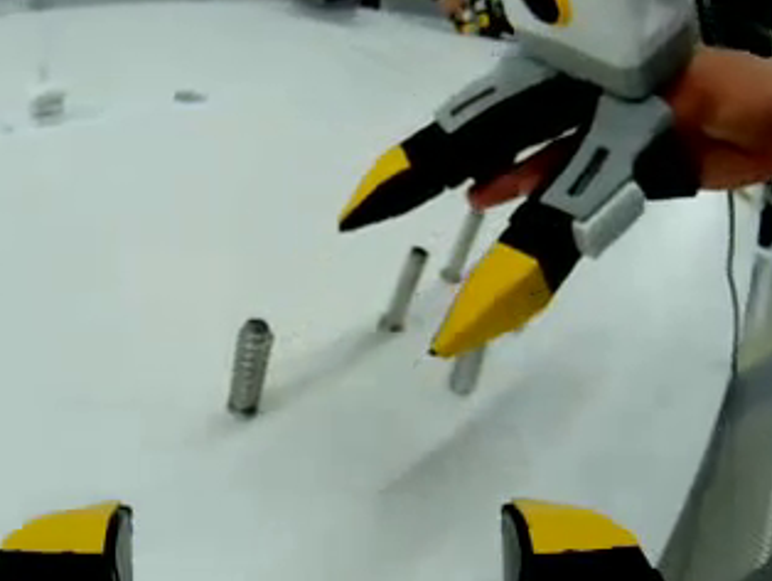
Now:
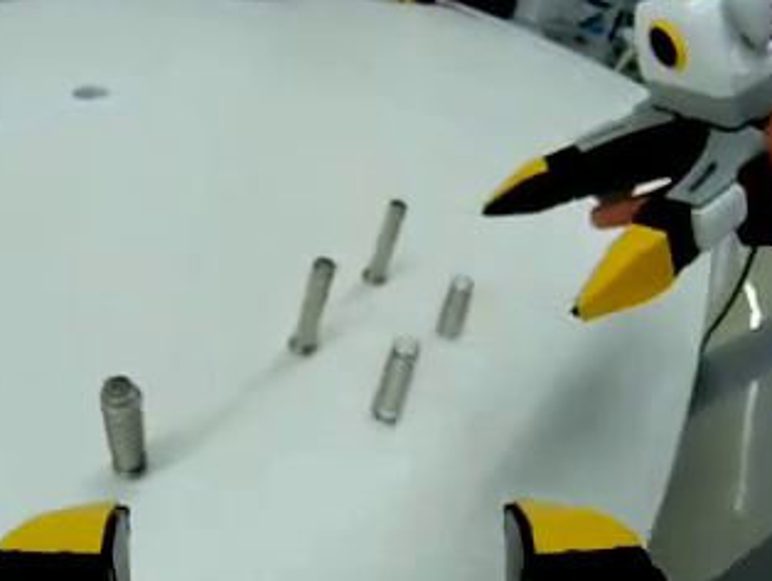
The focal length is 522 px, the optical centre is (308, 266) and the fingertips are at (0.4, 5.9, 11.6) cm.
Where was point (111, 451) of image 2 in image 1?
[232, 388]
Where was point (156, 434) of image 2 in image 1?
[270, 382]
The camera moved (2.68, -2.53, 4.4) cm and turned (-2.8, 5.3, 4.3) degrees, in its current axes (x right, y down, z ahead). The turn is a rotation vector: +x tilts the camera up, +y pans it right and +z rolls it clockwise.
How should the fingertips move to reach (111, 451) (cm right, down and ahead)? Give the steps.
Match in image 1: (232, 388)
Lens distortion: too large to triangulate
Estimated depth ≈ 19.4 cm
Right of the camera ≈ -8.1 cm
Down from the camera ≈ 7.6 cm
From the fingertips = (right, down, depth) − fingertips = (-8.1, 7.6, 19.4) − (0.4, 5.9, 11.6) = (-8.5, 1.7, 7.8) cm
Between the fingers? no
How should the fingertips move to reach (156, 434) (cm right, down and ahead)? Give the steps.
Match in image 1: (270, 382)
Lens distortion: too large to triangulate
Estimated depth ≈ 22.3 cm
Right of the camera ≈ -6.9 cm
Down from the camera ≈ 7.7 cm
From the fingertips = (right, down, depth) − fingertips = (-6.9, 7.7, 22.3) − (0.4, 5.9, 11.6) = (-7.3, 1.8, 10.7) cm
Between the fingers? no
